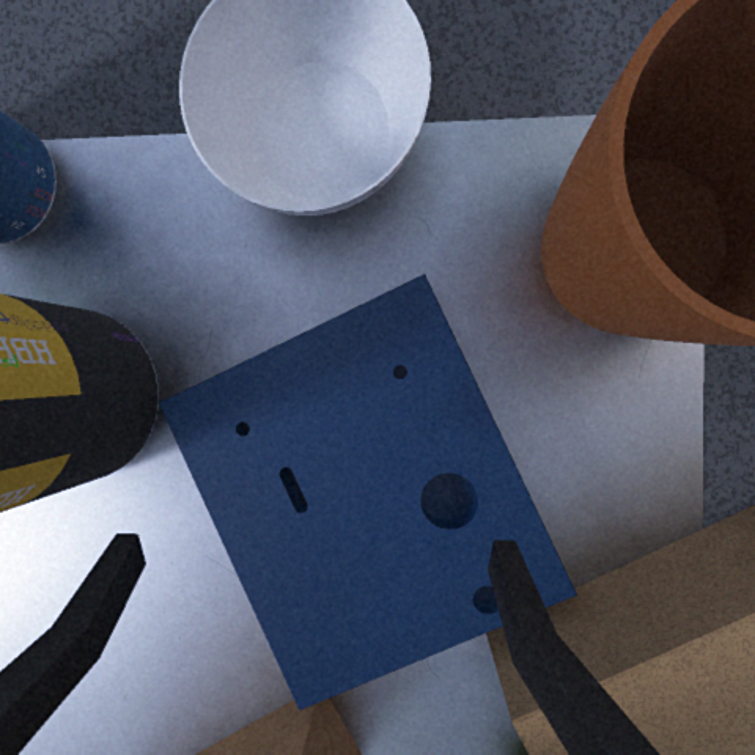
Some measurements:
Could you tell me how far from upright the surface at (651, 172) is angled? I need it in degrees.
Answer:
90 deg
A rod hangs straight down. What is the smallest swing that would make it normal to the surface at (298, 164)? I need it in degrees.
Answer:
0 deg
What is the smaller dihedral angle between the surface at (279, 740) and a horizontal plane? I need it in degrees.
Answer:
90 deg
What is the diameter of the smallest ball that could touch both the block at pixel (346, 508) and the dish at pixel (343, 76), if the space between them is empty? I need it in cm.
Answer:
3 cm
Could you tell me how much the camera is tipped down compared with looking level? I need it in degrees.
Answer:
86 deg
